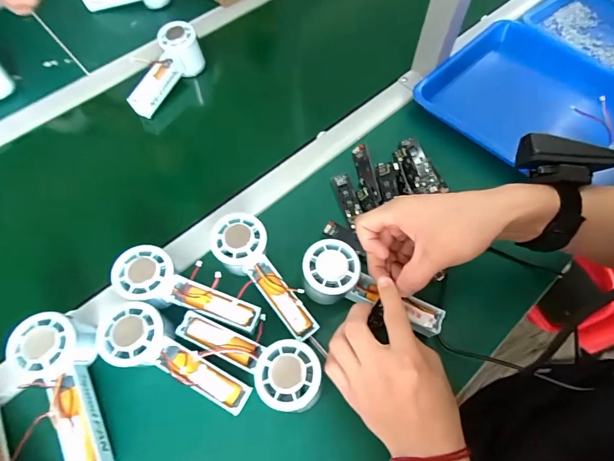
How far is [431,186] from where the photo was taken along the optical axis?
456 millimetres

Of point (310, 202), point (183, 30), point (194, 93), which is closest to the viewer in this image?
point (310, 202)

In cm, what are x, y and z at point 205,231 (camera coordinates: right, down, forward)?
(-12.4, 0.1, 43.7)

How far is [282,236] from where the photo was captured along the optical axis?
44.0cm

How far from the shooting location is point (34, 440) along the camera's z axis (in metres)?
0.34

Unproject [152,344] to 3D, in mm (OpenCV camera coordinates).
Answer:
(-144, 106, 333)

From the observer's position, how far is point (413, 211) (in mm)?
308

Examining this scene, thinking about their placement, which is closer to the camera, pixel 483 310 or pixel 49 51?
pixel 483 310

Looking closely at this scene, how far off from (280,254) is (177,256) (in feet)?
0.40

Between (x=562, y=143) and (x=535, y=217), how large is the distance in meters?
0.07

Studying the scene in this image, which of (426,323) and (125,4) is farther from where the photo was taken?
(125,4)

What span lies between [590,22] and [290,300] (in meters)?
0.70

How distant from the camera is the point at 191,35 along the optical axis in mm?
532

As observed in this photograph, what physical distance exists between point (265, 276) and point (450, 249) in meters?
0.18

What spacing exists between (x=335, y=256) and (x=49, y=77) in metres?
0.57

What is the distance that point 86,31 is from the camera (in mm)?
624

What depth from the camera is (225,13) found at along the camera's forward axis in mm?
643

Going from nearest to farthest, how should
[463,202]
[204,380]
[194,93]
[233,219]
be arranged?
1. [463,202]
2. [204,380]
3. [233,219]
4. [194,93]

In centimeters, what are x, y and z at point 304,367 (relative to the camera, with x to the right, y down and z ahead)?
(-0.2, 12.0, 31.4)

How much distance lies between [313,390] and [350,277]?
4.33 inches

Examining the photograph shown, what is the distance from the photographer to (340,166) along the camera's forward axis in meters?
0.48

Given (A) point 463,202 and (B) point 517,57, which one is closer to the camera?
(A) point 463,202

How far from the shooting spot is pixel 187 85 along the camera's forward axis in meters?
0.58
